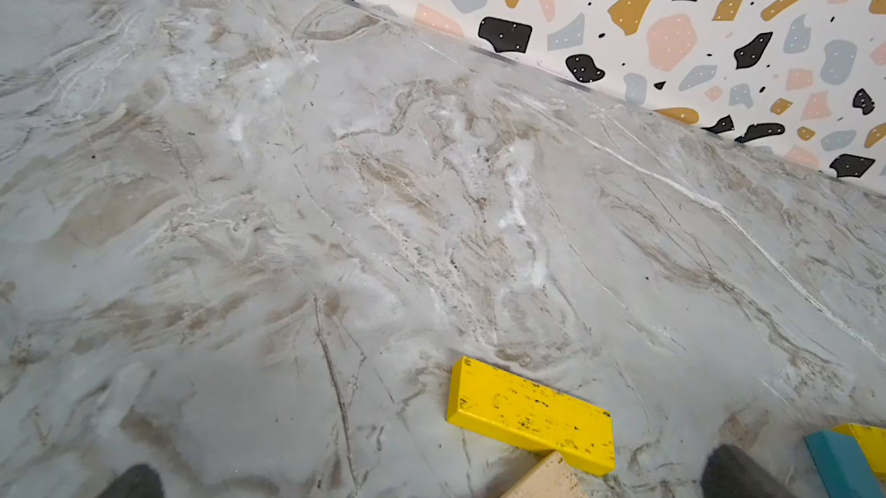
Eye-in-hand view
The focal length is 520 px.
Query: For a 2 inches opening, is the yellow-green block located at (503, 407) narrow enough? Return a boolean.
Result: True
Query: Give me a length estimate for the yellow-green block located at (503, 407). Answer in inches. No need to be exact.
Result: 4 inches.
